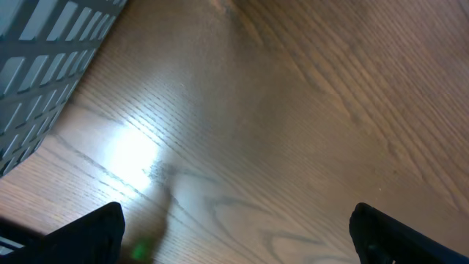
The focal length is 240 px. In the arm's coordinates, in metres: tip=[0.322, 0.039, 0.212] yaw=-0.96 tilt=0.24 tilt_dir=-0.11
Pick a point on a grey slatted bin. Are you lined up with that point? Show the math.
Grey slatted bin: at (54, 30)
Going straight down, the gripper lands at: (208, 111)
Error right in the picture ≈ -0.102 m
Error up in the picture ≈ 0.080 m
Picture right, in the arm's axes = (cos(yaw), sin(yaw)) = (cos(-0.96), sin(-0.96)) = (0.574, -0.819)
Picture up, in the arm's axes = (-sin(yaw), cos(yaw)) = (0.819, 0.574)
Move = error right × picture right + error up × picture up = -0.102 × (0.574, -0.819) + 0.080 × (0.819, 0.574) = (0.007, 0.129) m
Target = tip + move = (0.322, 0.039) + (0.007, 0.129) = (0.329, 0.168) m
Length of the move = √(0.007² + 0.129²) = 0.129 m
Lined up (within 0.02 m)? 0.129 ≥ 0.02, so no
